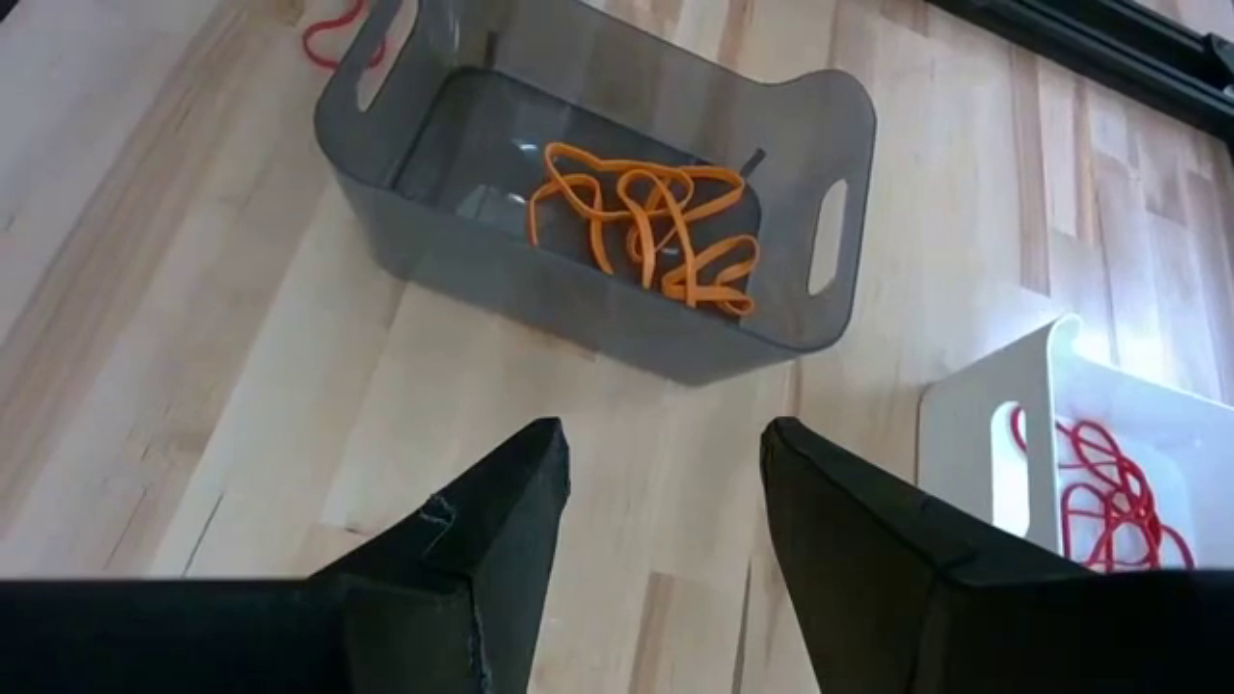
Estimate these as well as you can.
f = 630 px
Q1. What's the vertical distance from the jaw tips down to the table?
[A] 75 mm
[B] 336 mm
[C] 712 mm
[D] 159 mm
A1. [D] 159 mm

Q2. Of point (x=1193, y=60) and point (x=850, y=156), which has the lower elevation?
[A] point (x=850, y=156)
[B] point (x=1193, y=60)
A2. [B] point (x=1193, y=60)

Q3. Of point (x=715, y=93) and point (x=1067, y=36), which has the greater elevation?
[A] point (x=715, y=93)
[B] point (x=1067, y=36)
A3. [A] point (x=715, y=93)

